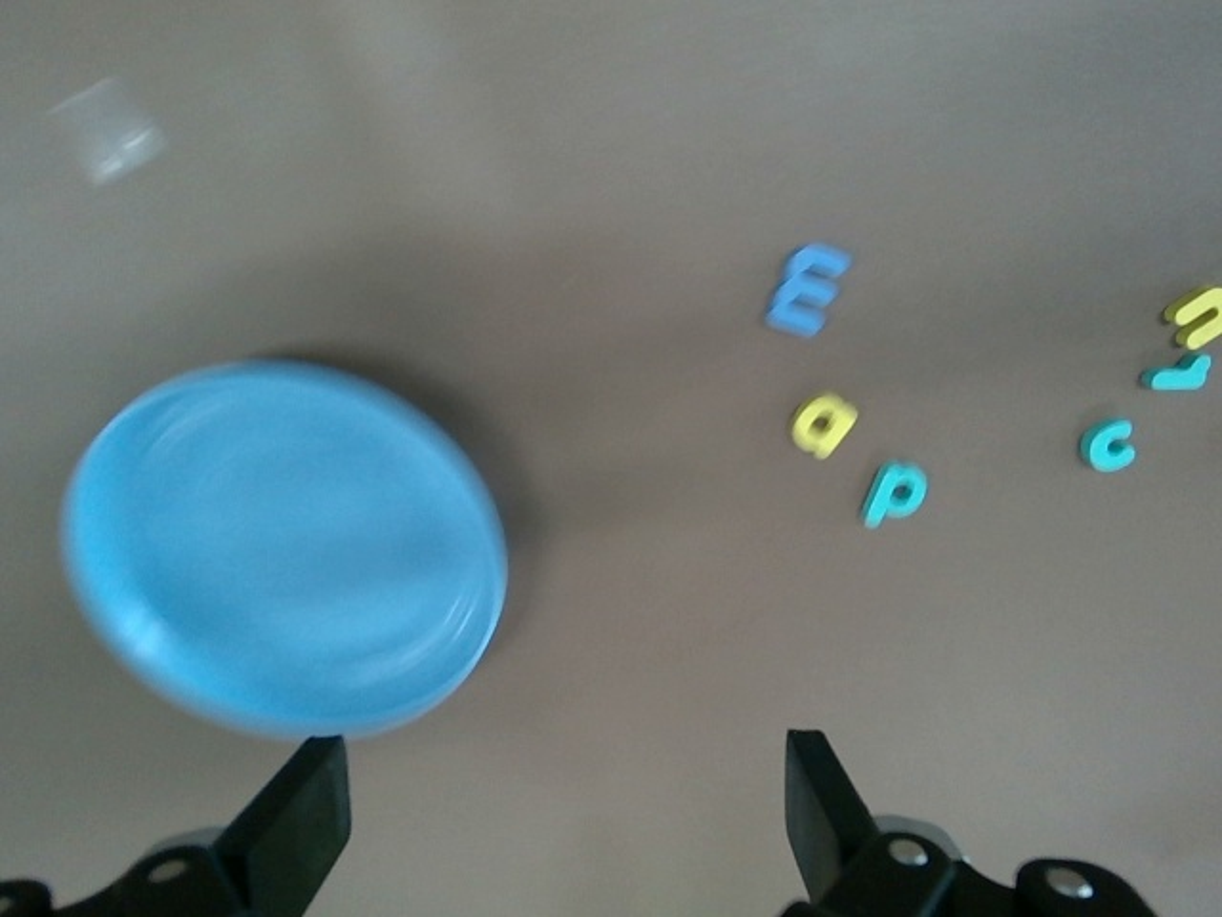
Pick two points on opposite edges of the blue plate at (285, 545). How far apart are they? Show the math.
Physical span ~ 19.8 cm
Opposite edges: (87, 449), (484, 649)
Span in pixels = sqrt((484 - 87)**2 + (649 - 449)**2) = 445 px
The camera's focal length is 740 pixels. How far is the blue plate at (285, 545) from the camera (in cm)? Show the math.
Depth = focal length * physical span / span in pixels = 740 * 19.8 / 445 = 32.9 cm
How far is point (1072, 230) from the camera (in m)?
0.322
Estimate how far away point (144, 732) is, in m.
0.415
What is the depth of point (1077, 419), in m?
0.358
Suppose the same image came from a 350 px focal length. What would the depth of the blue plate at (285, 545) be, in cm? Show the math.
Depth = focal length * physical span / span in pixels = 350 * 19.8 / 445 = 15.6 cm
